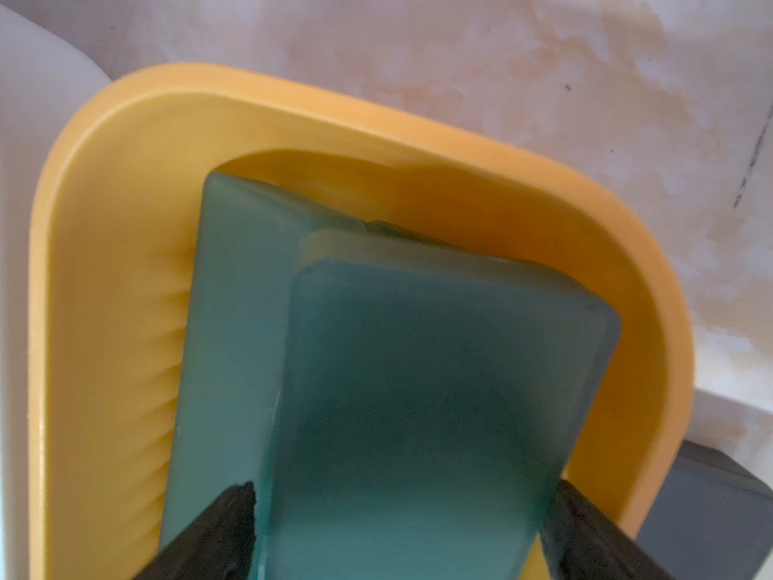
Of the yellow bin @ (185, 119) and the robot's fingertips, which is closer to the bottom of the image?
The robot's fingertips are nearer the bottom of the image than the yellow bin @ (185, 119).
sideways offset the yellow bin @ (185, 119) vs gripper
Maybe 54mm left.
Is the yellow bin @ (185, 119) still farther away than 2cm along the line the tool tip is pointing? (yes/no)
Yes.
